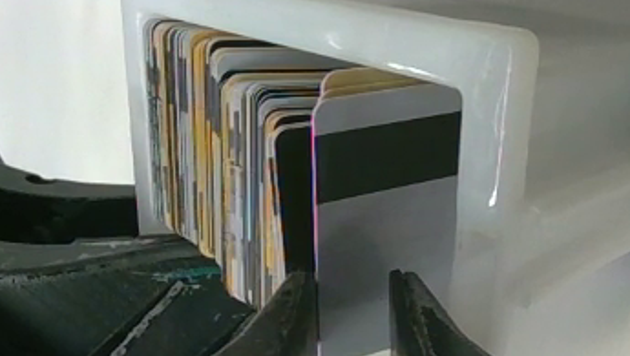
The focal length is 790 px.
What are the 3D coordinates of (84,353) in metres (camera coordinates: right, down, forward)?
(-0.060, 0.046, 0.209)

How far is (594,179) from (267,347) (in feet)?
0.28

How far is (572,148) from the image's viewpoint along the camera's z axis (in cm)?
15.1

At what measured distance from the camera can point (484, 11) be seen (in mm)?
203

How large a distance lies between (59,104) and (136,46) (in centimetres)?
27.1

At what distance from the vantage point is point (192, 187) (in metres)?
0.19

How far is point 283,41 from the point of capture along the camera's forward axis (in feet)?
0.54

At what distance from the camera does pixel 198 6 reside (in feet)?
0.60

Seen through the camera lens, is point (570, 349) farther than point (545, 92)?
Yes

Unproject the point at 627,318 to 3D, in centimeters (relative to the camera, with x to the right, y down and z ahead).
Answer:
(7.9, 3.5, 19.3)

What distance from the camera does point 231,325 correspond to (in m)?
0.21

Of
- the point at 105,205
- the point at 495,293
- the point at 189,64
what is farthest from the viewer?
the point at 105,205

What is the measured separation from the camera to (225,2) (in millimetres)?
176

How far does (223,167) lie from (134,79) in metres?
0.04

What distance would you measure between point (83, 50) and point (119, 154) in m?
0.06

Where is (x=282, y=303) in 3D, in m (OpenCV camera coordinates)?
(-0.005, 0.020, 0.123)

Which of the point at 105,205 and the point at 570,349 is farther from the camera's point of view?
the point at 105,205

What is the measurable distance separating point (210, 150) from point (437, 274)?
60mm

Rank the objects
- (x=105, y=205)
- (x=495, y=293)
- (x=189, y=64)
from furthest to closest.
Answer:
1. (x=105, y=205)
2. (x=189, y=64)
3. (x=495, y=293)

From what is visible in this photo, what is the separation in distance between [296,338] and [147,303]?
0.11 meters

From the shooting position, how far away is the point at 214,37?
179 mm

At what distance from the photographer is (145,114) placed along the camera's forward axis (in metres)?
0.20
